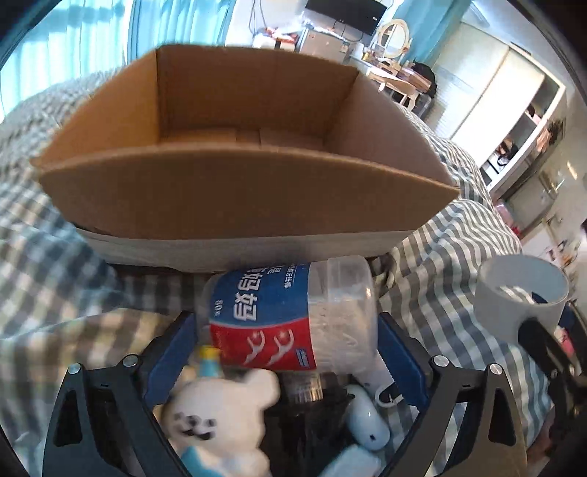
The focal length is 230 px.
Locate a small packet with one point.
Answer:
(352, 465)

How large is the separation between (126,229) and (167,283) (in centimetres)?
6.9

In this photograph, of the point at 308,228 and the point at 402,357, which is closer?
the point at 402,357

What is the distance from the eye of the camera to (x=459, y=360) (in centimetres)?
11.6

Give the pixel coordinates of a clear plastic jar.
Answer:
(294,319)

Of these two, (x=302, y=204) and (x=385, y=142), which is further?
(x=385, y=142)

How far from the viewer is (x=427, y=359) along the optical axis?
0.066m

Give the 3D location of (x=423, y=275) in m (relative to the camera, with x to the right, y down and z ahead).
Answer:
(0.114, 0.019, 0.160)

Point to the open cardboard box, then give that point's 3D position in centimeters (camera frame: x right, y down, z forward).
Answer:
(249, 205), at (-1.4, -1.8, 8.5)

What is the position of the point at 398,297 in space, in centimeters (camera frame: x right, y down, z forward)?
(9.1, 3.7, 16.1)

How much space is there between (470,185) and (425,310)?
24.9 centimetres

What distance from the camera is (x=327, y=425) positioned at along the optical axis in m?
0.097

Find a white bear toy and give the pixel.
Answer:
(220, 411)

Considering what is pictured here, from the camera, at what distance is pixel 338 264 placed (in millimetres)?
102

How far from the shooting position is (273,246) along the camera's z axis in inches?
4.69

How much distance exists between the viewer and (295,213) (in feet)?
0.313

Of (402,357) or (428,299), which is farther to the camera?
(428,299)

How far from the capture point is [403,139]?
14.3cm

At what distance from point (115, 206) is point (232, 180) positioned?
0.048 m

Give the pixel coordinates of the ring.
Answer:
(521, 294)

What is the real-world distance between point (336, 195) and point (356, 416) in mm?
126

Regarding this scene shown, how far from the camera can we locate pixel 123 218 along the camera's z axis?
7.4cm
